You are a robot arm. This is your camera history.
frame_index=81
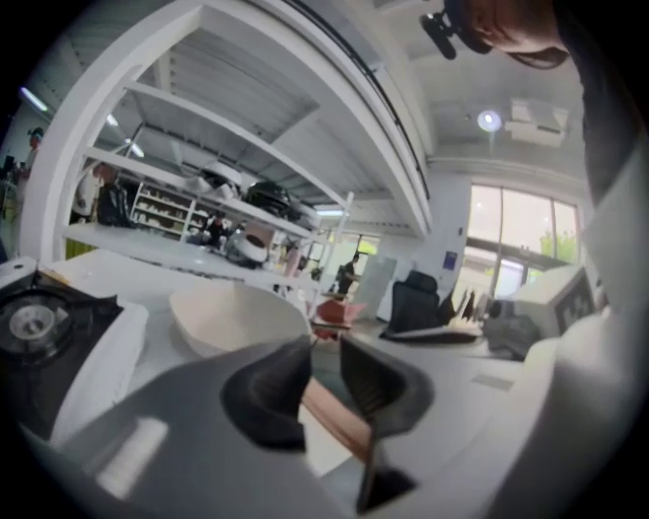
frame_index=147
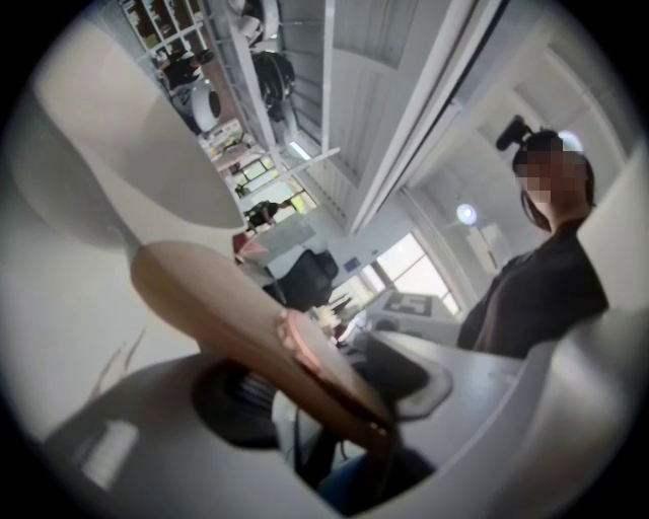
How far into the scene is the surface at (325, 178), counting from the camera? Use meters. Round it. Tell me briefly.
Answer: The camera is 3.9 m from the surface at (325, 178).
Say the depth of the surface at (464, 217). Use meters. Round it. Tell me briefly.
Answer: 3.1 m, roughly.
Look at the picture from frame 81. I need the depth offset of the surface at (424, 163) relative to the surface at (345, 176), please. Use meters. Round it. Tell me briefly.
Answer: Roughly 0.9 m.
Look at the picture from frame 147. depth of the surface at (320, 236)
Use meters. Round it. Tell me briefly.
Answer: Roughly 4.1 m.
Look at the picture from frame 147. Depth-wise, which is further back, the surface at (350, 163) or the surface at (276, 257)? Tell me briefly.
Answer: That's the surface at (276, 257).
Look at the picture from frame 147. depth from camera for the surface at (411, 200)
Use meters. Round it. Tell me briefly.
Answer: Depth: 4.3 m.
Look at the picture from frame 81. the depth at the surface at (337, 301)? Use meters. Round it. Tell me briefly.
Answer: It's 1.6 m away.
